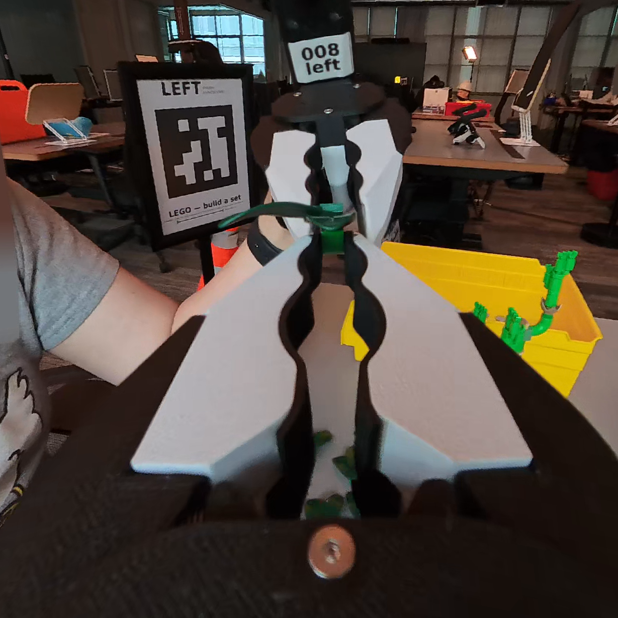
What's the distance from my viewpoint to the spot at (389, 282)?
roughly 104 mm
What's the range from the camera to the spot at (111, 99)?
roughly 4328 mm
How far does the spot at (613, 404) lie from the point of view of this shot?
roughly 474 mm
How much distance lies between the spot at (85, 395) and the spot at (389, 282), point to point?
roughly 660 mm
Straight-line distance, the spot at (530, 450) to the spot at (193, 326)?
roughly 71 mm
depth of the spot at (530, 450)
roughly 66 mm
Can you estimate how far the spot at (111, 99) is from the spot at (258, 103)?
roughly 2326 mm
